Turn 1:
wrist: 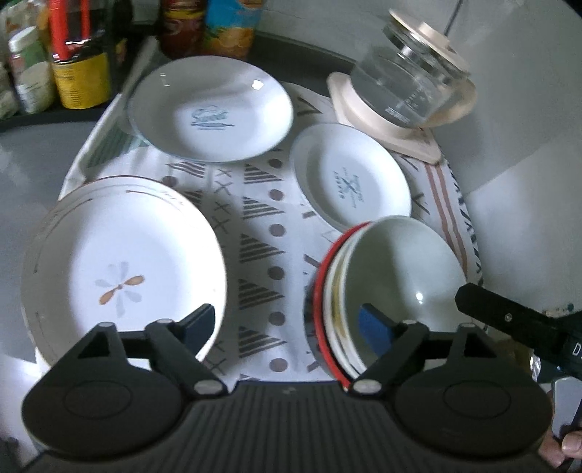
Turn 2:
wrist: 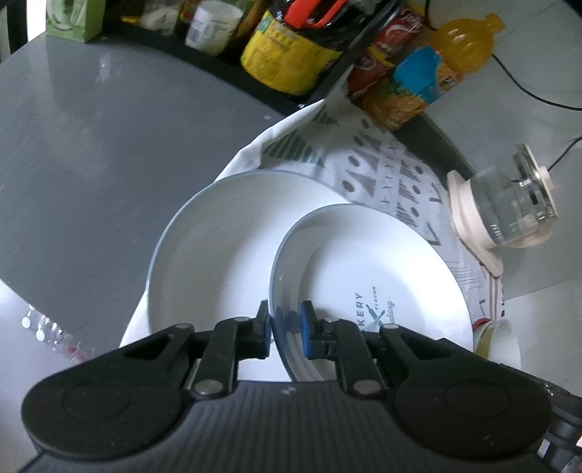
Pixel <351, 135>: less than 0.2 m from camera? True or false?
false
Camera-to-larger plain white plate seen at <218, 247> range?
0.193 m
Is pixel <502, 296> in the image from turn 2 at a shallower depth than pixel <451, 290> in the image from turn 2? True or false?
false
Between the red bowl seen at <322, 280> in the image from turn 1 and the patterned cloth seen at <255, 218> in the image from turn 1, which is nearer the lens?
the red bowl
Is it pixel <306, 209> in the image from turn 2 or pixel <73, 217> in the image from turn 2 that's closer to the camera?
pixel <73, 217> in the image from turn 2
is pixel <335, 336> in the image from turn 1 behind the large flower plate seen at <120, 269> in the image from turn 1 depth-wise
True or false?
false
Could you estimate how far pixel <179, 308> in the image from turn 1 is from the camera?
0.225 m
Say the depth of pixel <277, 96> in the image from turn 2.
0.276 m
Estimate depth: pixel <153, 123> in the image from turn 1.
0.275 m
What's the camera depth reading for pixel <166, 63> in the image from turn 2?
0.244 m
